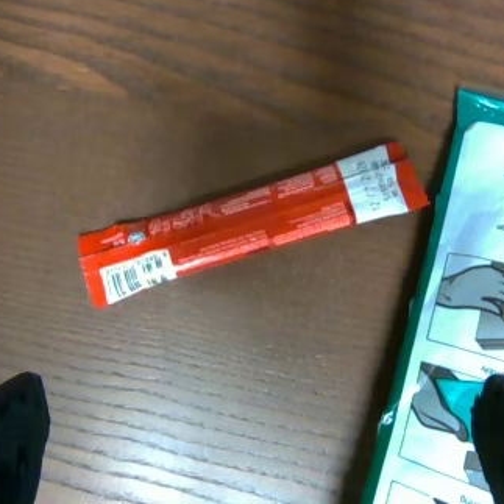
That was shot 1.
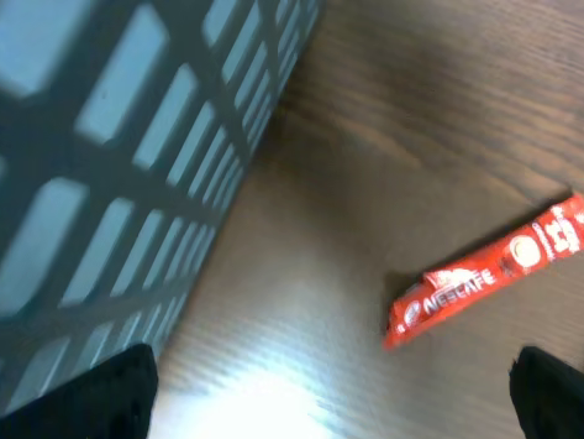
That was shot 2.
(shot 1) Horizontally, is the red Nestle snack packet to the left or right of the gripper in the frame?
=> left
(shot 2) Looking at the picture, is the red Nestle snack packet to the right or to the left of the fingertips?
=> right
